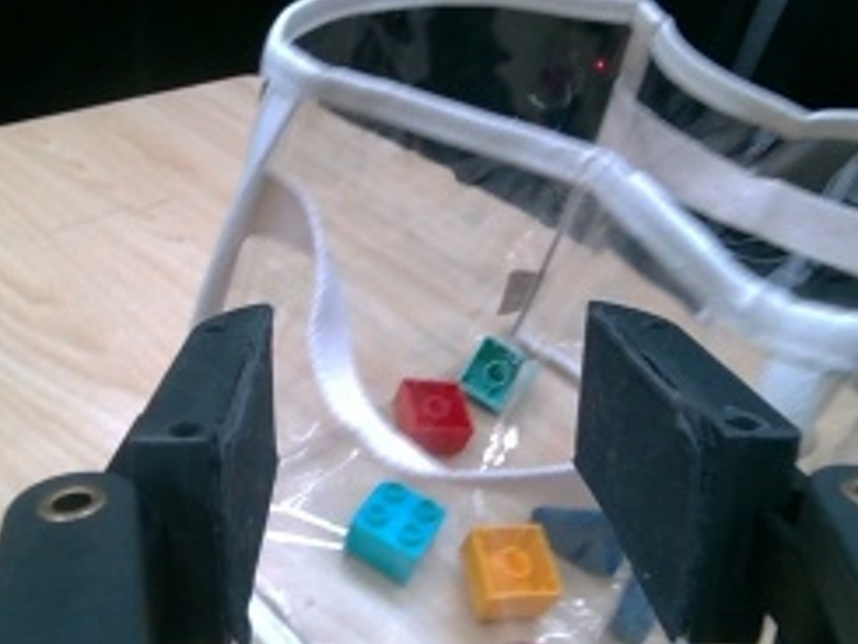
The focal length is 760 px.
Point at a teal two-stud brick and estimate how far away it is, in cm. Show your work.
Pixel: (397, 523)
Edge pixels: (359, 508), (425, 547)
Size in the image = sqrt((425 - 359)**2 + (547 - 508)**2) = 77 px
Physical size ~ 3.1 cm
Distance from the camera = focal length * physical size / size in the image = 760 * 3.1 / 77 = 30.6 cm
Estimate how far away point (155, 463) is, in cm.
6.9
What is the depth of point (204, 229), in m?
0.51
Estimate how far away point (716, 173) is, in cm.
32.2
